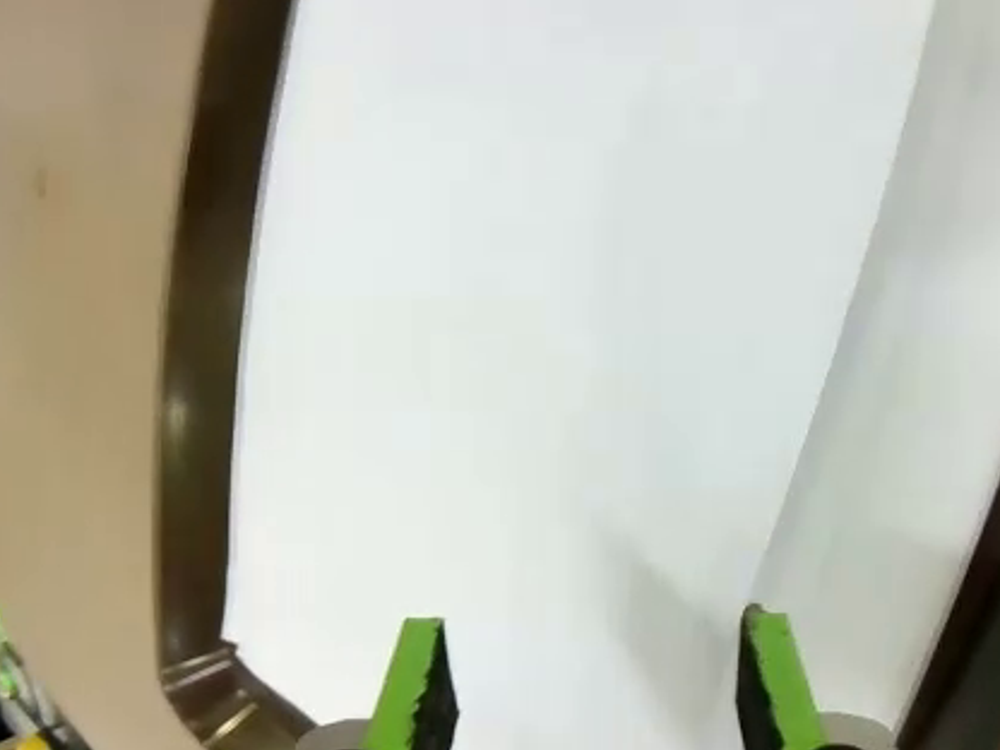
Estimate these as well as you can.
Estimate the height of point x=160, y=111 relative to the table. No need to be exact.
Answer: It's 0 cm up.
